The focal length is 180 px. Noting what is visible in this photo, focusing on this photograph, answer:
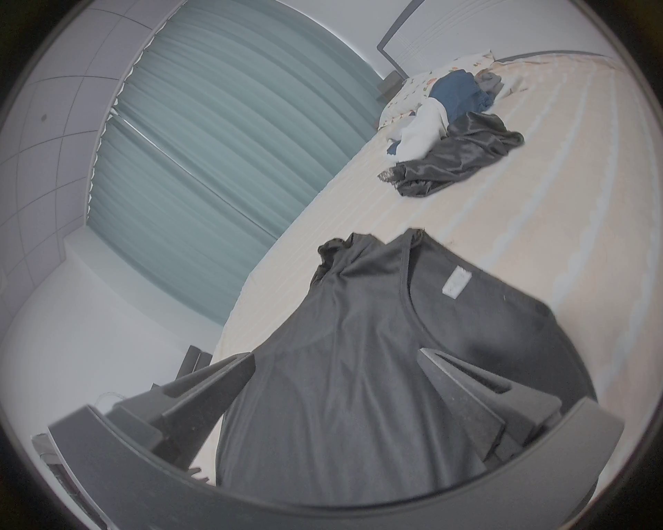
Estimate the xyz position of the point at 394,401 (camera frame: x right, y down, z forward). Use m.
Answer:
(0.059, 0.128, 0.137)

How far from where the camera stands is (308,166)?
140.9cm

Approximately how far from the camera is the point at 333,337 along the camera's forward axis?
9.74 inches

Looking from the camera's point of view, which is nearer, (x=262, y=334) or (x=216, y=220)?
(x=262, y=334)

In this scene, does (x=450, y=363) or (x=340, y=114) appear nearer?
(x=450, y=363)

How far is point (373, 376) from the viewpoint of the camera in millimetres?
169

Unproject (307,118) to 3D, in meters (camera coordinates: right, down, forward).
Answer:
(-0.191, -1.190, 1.207)

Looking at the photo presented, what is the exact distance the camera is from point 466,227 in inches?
7.39

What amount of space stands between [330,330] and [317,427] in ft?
0.444

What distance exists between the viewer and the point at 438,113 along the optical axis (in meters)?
0.250

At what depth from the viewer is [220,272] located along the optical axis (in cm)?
181.3

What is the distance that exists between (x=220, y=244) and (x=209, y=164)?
779 mm

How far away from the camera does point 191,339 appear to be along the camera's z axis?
1827mm

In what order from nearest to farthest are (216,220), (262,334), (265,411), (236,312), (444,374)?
(444,374)
(265,411)
(262,334)
(236,312)
(216,220)

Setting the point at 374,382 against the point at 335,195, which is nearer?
the point at 374,382

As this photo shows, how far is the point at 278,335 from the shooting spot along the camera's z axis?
1.241ft

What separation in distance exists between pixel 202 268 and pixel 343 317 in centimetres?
209.5

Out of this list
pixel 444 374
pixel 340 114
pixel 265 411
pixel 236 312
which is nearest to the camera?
pixel 444 374

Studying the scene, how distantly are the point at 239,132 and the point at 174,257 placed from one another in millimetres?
1493

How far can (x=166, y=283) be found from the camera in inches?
68.87

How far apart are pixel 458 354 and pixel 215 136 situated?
1.896 m

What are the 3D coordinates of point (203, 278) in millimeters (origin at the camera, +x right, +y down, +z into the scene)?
(-1483, 157, 1817)

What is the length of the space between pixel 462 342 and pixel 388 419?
0.097 metres
